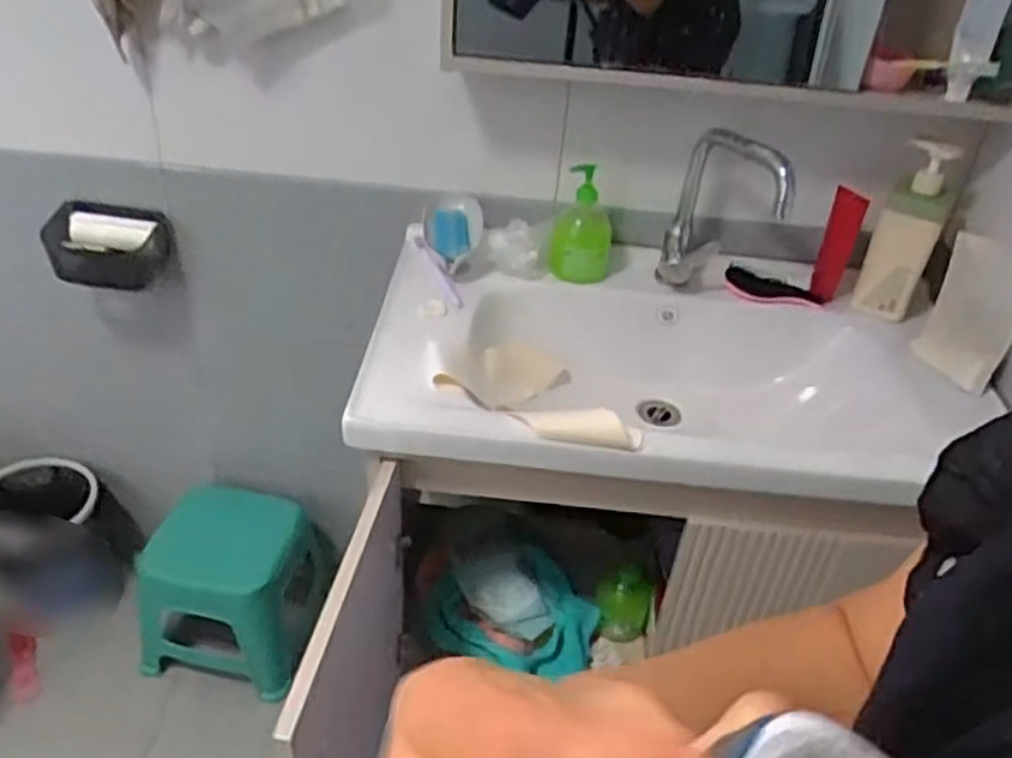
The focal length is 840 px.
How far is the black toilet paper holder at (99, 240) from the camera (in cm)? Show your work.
Endpoints: (39, 236), (172, 255)
True size ≈ 19.4 cm
Size in pixels = sqrt((172 - 39)^2 + (255 - 236)^2) = 134 px
Depth = focal length * true size / size in pixels = 840 * 19.4 / 134 = 121.6 cm
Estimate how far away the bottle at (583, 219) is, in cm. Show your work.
Endpoints: (591, 163), (575, 283)
True size ≈ 16.9 cm
Size in pixels = sqrt((591 - 575)^2 + (283 - 163)^2) = 121 px
Depth = focal length * true size / size in pixels = 840 * 16.9 / 121 = 117.3 cm
